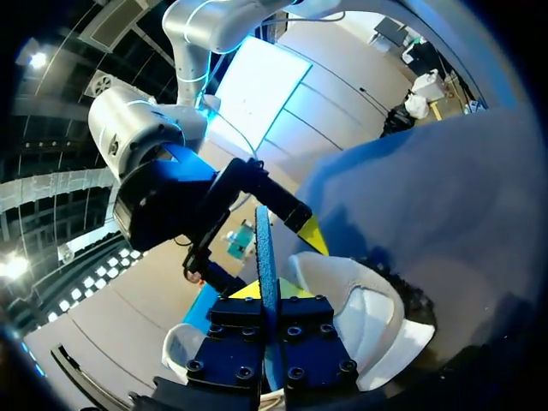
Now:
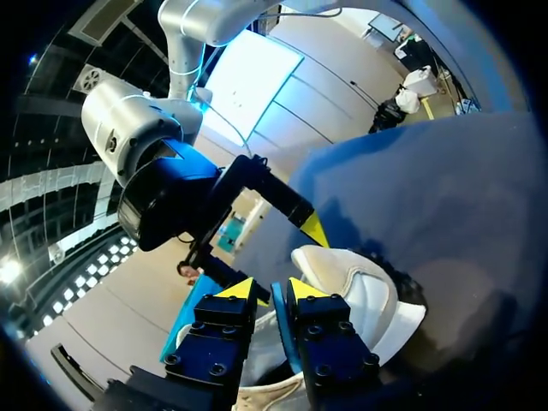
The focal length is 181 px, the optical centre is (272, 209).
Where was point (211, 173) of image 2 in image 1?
[208, 176]
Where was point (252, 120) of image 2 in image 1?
[262, 128]
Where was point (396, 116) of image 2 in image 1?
[405, 122]
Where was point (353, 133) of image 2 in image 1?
[362, 139]
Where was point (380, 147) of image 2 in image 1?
[387, 151]
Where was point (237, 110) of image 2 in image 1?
[247, 118]
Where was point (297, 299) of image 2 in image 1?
moved
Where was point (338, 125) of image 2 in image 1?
[348, 132]
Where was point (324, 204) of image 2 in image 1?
[331, 211]
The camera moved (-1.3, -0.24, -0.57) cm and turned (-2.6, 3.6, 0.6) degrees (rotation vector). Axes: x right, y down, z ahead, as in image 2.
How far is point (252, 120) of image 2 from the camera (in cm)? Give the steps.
Match in image 1: (262, 128)
Lens distortion: too large to triangulate
Depth by eye ≈ 150.6 cm
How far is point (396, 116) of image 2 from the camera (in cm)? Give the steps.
Match in image 1: (405, 122)
Lens distortion: too large to triangulate
Depth by eye ≈ 149.4 cm
